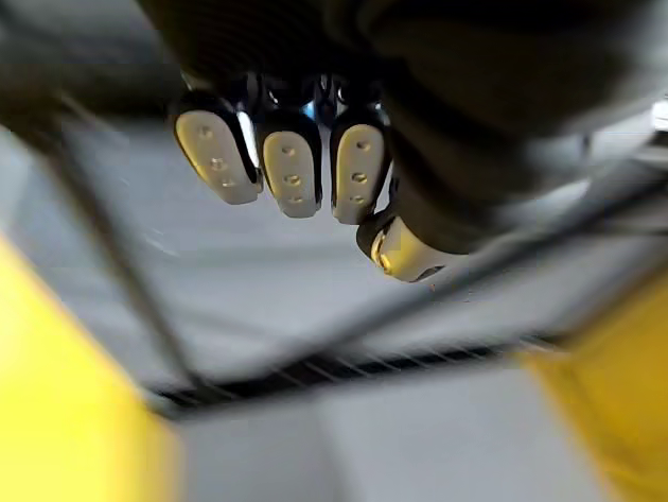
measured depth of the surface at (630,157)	23.4 centimetres
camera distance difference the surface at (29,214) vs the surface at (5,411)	5.6 centimetres
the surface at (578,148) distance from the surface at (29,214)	27.3 centimetres
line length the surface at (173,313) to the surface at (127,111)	20.3 centimetres
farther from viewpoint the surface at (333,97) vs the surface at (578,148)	The surface at (333,97)
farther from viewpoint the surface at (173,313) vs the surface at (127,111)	The surface at (173,313)
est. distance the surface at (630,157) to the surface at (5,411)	40.9 centimetres
